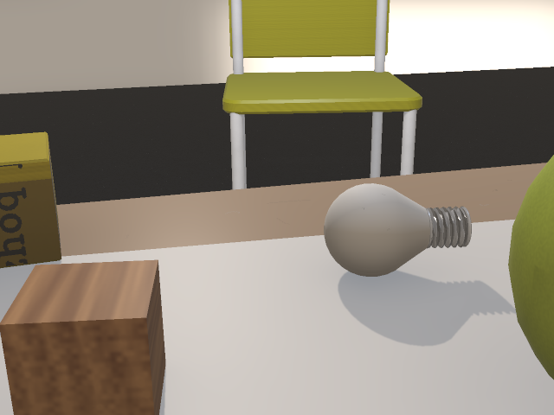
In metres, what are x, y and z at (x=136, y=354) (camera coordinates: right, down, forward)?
(-0.030, 0.031, 0.144)

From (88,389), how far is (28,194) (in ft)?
0.348

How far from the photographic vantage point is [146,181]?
8.083ft

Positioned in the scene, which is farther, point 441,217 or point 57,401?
point 441,217

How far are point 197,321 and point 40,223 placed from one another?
7.4 centimetres

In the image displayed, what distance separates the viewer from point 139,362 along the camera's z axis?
14.5 centimetres

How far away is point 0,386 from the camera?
0.558ft

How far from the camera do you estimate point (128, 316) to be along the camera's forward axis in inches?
5.58

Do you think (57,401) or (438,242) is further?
(438,242)

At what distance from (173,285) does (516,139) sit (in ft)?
9.870

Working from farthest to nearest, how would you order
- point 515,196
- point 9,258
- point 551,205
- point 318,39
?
1. point 318,39
2. point 515,196
3. point 9,258
4. point 551,205

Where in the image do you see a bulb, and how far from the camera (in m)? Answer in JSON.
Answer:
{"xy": [388, 229], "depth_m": 0.211}

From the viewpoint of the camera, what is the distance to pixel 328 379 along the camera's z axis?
17.1 centimetres

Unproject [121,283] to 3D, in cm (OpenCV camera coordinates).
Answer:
(-3.6, 1.7, 15.7)

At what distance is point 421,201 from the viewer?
0.303m

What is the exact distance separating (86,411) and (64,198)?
7.392 ft

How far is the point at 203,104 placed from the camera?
12.677 ft

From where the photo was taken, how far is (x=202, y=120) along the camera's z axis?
344.7 centimetres
